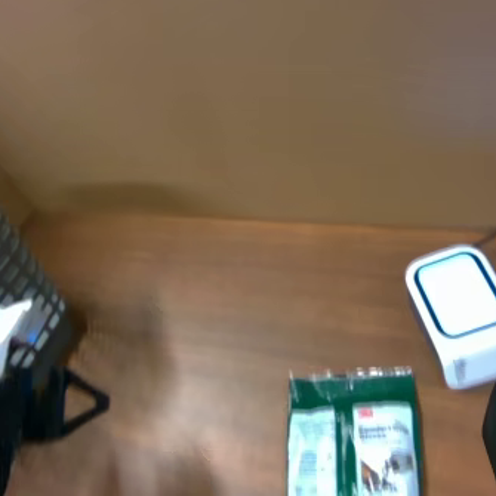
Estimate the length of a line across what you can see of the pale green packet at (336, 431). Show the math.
Actual size ≈ 13.7 cm
Edges: (289, 431), (419, 431)
Size in the image = 419 − 289 = 130 px
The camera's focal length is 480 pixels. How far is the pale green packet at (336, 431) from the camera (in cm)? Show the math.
Depth = focal length × actual size ÷ size in the image = 480 × 13.7 ÷ 130 = 50.6 cm
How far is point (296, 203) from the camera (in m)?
0.741
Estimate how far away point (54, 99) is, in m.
0.763
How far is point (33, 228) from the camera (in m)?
1.019
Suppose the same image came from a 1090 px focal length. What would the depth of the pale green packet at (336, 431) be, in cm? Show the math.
Depth = focal length × actual size ÷ size in the image = 1090 × 13.7 ÷ 130 = 114.9 cm
